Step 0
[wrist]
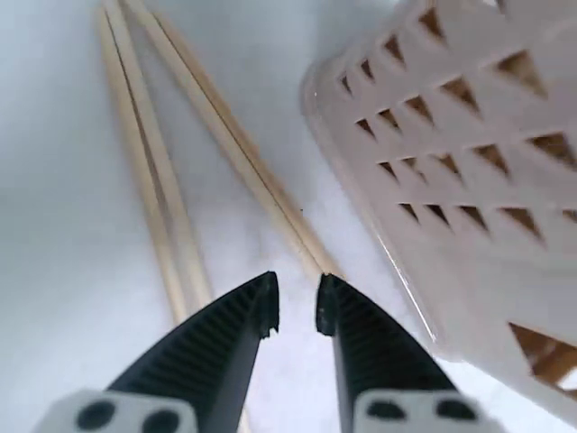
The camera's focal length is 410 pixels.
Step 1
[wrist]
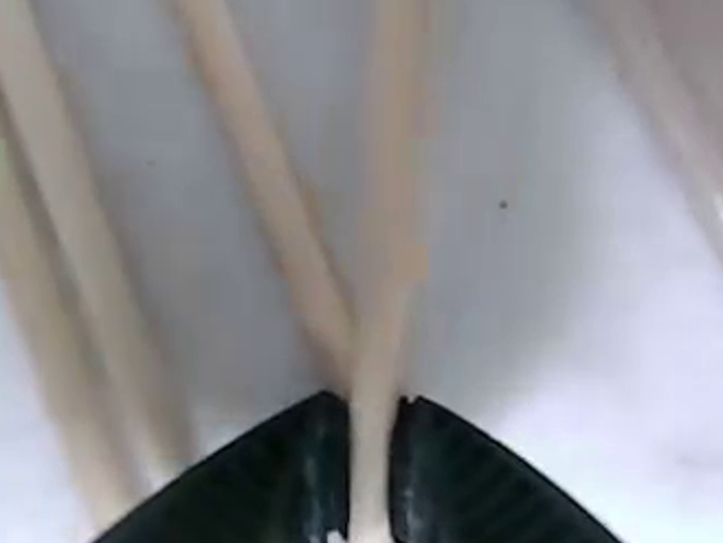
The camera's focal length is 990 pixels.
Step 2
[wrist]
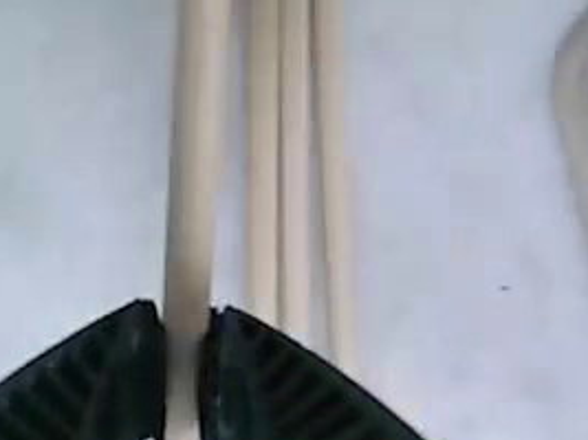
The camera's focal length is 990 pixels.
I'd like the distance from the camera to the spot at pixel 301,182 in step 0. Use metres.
0.166 m
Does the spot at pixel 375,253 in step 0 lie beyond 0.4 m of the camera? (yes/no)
no
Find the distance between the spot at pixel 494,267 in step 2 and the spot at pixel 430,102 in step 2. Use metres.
0.037 m
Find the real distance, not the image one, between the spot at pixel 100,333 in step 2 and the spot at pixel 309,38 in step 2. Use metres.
0.091 m
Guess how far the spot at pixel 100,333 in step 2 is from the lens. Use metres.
0.124 m
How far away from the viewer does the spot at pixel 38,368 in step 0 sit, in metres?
0.143 m
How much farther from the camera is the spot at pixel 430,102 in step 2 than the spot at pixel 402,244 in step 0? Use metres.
0.030 m
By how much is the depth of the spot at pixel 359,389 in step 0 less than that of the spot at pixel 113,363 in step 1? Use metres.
0.046 m
